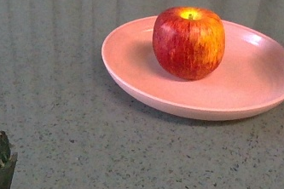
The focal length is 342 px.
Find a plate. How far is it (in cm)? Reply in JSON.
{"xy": [253, 84], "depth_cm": 33.5}
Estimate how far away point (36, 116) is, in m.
0.297
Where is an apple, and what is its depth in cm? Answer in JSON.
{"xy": [189, 43], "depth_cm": 31.0}
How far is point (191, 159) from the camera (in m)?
0.255
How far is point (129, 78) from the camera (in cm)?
33.8
